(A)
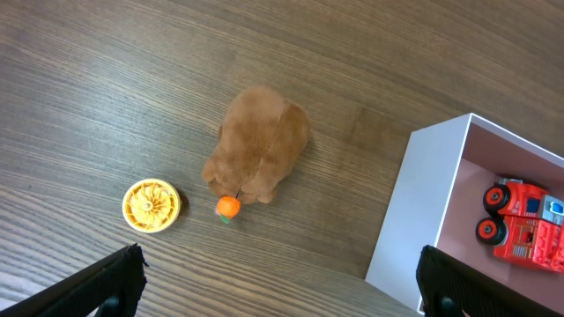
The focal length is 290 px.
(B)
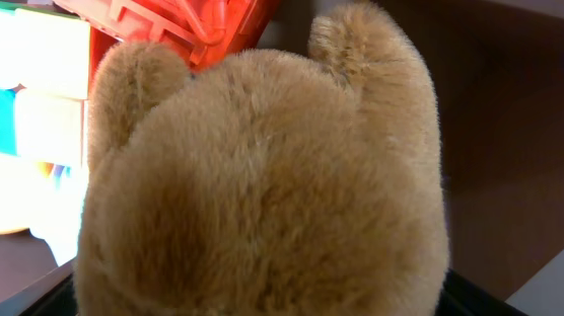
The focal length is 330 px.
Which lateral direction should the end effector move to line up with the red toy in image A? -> right
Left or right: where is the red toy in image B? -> left
